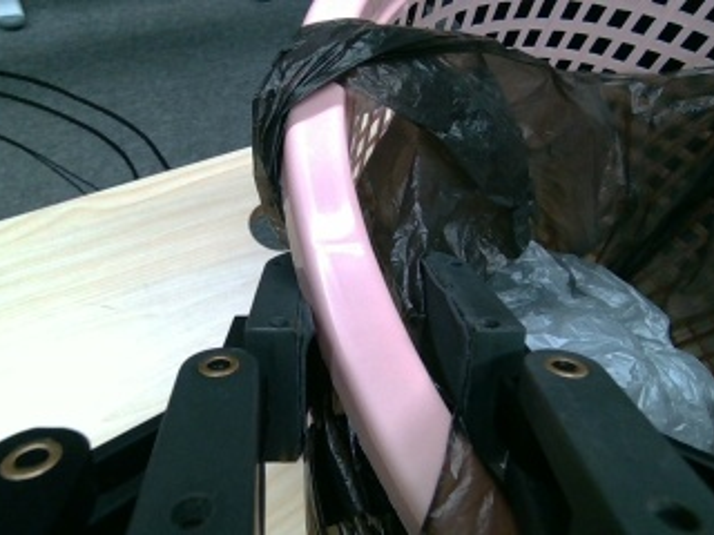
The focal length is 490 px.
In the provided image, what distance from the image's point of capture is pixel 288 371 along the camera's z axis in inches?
2.97

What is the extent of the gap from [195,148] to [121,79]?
1.026 feet

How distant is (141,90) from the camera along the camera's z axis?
1280 mm

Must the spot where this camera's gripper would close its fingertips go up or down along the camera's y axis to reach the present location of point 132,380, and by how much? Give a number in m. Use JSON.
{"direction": "down", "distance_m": 0.066}

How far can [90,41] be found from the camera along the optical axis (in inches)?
52.03

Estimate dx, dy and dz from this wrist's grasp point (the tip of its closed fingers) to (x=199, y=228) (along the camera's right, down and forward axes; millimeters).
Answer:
(-126, -38, 262)

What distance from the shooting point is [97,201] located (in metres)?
0.37

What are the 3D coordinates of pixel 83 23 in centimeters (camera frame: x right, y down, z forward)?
(-79.7, -71.4, 135.1)

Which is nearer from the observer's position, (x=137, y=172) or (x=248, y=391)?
(x=248, y=391)

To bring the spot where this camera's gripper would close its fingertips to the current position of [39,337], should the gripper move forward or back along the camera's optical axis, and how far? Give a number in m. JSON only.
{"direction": "forward", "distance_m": 0.190}

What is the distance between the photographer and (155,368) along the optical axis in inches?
12.31

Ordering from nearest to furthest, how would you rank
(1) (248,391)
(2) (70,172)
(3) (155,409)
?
(1) (248,391)
(3) (155,409)
(2) (70,172)

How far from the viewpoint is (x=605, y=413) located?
63mm

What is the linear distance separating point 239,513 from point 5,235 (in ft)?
1.24

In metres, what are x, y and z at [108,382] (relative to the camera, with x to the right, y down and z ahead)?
(-0.161, 0.074, 0.301)

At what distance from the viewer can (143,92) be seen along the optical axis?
127.5 centimetres

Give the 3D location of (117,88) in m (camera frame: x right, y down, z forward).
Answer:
(-0.648, -0.486, 1.261)

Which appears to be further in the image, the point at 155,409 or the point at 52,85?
the point at 52,85

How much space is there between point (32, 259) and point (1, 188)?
3.041 feet

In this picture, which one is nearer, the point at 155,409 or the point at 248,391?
the point at 248,391

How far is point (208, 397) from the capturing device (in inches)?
2.46

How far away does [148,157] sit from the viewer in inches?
46.26

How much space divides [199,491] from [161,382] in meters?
0.29

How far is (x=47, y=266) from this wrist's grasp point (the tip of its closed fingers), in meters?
0.31

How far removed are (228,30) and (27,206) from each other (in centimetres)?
82.3

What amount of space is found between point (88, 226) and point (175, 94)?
1.09 metres

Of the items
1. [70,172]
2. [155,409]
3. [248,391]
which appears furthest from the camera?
[70,172]
